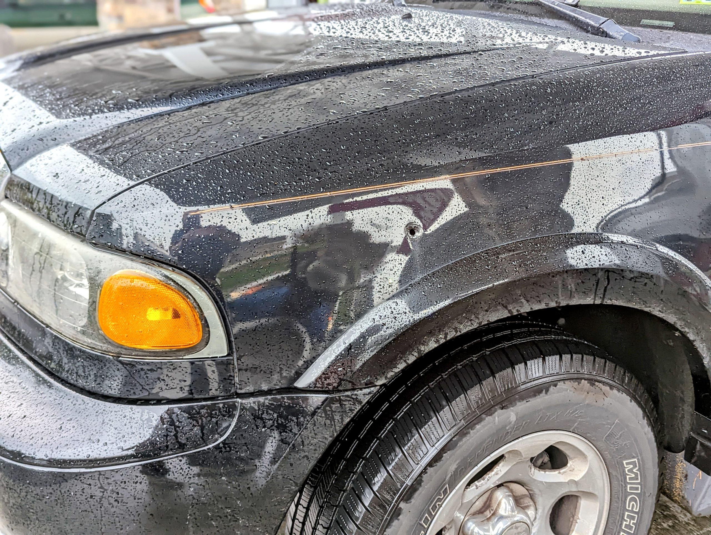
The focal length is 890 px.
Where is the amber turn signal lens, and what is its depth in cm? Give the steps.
Position in the image: (147, 313)
Endpoints: (99, 294), (202, 335)
Span in the image = sqrt((202 - 99)**2 + (335 - 294)**2) = 111 px
Real span ~ 19.5 cm
Depth = focal length * real span / span in the image = 890 * 19.5 / 111 = 156.4 cm
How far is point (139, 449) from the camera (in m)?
1.56
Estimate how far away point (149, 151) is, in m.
1.63
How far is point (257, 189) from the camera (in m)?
1.56
